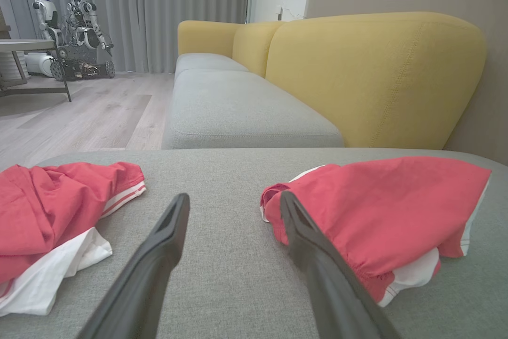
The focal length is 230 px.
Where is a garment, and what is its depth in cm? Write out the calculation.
Position in the image: (384, 202)
Opposite edges: (373, 160), (386, 305)
Size in pixels = sqrt((386 - 373)^2 + (305 - 160)^2) = 146 px
Real size ≈ 13.0 cm
Distance from the camera = focal length * real size / size in pixels = 230 * 13.0 / 146 = 20.5 cm
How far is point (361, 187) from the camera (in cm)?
21.5
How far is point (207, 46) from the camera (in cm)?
259.7
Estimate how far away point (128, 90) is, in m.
2.363
